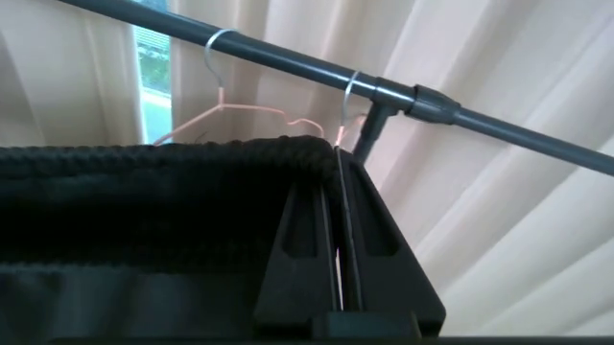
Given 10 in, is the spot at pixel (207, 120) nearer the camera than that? No.
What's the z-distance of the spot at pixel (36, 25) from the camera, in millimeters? Approximately 551 mm.
